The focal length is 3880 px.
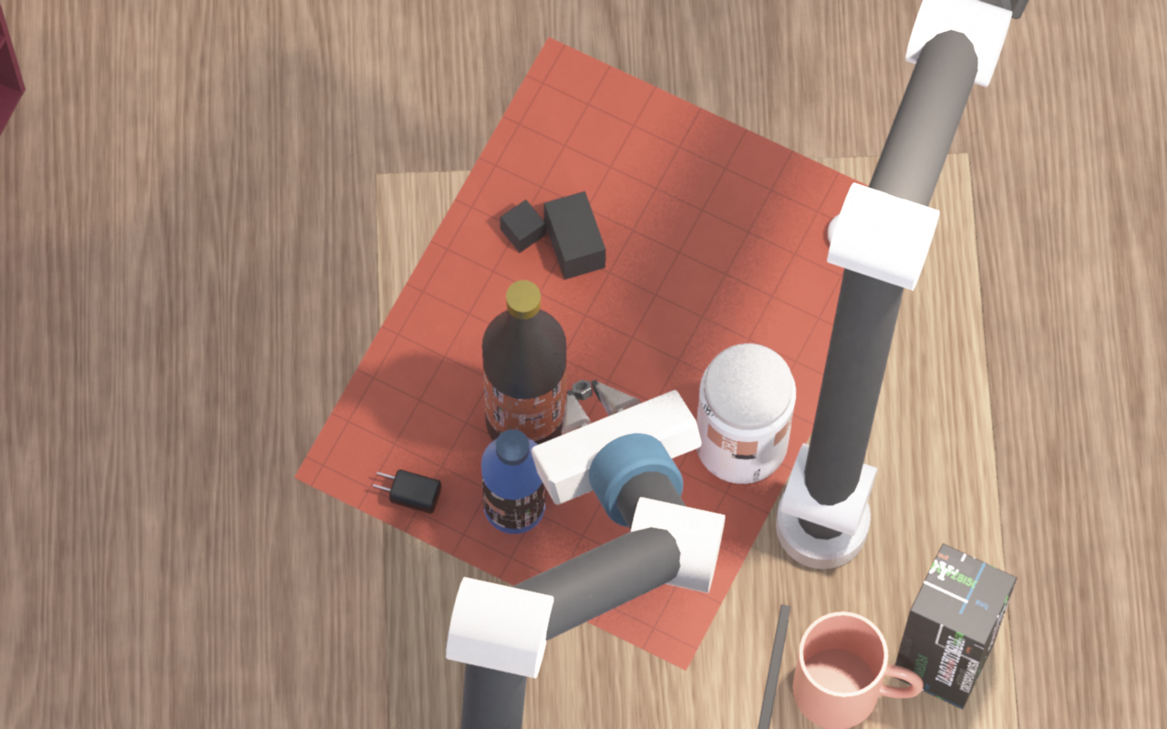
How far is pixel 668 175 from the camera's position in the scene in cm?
374.0

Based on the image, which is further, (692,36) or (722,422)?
(692,36)

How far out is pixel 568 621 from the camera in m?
3.058

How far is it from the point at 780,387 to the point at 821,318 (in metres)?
0.205

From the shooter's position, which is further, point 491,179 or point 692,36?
point 692,36

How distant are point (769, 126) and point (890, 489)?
1.162 m

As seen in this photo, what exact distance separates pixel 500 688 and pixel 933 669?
22.47 inches

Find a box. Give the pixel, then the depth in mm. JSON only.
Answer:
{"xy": [574, 235], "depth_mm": 3665}

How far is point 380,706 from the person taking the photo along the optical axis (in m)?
4.437

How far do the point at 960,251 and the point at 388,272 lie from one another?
547 mm

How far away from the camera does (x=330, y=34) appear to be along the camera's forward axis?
4752 mm

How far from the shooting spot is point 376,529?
4.516 meters

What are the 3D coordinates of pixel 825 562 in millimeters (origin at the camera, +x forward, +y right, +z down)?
(3573, 223, 183)

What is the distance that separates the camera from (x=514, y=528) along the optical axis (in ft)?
11.771

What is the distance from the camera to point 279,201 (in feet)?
15.318

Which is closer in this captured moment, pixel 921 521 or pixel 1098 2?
pixel 921 521

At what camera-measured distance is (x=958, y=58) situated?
3158mm

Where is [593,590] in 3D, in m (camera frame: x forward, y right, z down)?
(3.076, 0.008, 0.180)

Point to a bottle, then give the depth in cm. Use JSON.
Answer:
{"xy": [511, 484], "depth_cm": 349.3}
